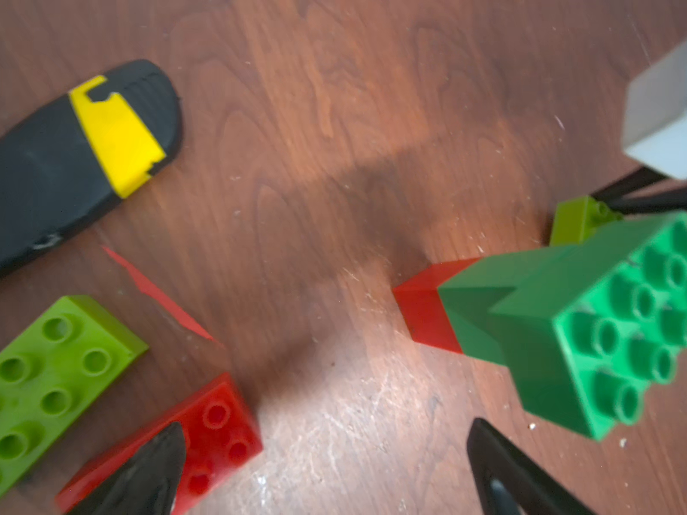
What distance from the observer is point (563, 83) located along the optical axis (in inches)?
8.90

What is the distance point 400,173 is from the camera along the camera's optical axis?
0.564 feet

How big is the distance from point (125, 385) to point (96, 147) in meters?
0.090

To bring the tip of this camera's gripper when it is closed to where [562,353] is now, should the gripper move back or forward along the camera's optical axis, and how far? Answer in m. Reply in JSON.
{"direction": "back", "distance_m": 0.023}

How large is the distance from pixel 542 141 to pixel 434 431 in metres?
0.197

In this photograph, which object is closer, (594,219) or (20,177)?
(20,177)

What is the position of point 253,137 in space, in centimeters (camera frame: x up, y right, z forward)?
(5.6, -4.5, 14.5)

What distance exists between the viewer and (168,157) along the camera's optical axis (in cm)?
12.2

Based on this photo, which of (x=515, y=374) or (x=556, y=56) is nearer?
(x=515, y=374)

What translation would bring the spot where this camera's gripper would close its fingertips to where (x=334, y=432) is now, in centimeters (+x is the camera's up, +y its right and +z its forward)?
(-3.1, 0.0, 5.1)

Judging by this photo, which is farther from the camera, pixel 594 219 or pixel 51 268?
pixel 594 219

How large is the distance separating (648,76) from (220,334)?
0.191 meters

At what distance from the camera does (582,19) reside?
0.240m

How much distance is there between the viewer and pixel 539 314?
0.074 meters

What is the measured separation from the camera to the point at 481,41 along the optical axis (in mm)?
203

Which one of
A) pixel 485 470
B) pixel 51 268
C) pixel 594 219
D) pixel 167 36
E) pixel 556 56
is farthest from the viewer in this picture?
pixel 556 56

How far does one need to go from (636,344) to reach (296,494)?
143 millimetres

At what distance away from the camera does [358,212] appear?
0.527 ft

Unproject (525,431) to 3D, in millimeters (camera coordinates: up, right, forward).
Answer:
(-103, 115, 186)

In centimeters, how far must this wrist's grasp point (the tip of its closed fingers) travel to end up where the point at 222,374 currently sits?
6.3

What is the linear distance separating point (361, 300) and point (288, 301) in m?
0.040

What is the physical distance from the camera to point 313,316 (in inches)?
5.76

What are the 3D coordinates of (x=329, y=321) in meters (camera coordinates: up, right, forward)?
(-0.031, -0.008, 0.149)

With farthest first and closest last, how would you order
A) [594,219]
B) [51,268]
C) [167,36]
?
[594,219]
[167,36]
[51,268]

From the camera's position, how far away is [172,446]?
0.082 meters

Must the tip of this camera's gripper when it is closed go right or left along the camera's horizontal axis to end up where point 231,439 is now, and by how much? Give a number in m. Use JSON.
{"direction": "left", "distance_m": 0.039}

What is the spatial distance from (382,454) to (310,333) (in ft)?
0.239
